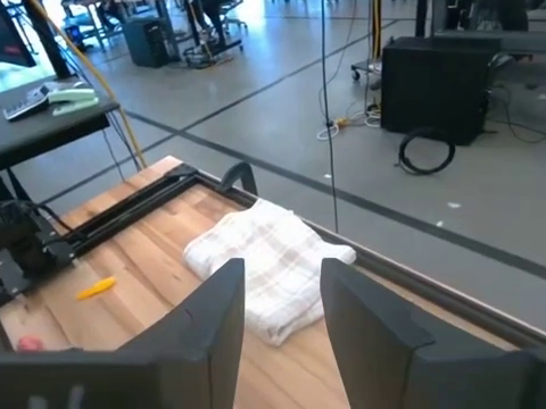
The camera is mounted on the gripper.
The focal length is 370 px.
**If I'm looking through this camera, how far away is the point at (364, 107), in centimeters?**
295.1 centimeters

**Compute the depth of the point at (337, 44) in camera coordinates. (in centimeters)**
424.2 centimeters

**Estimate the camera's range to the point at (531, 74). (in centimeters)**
259.0 centimeters

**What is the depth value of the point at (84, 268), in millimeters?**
674 millimeters

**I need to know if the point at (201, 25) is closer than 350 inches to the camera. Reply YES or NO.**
YES

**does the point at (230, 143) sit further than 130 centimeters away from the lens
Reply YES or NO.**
YES

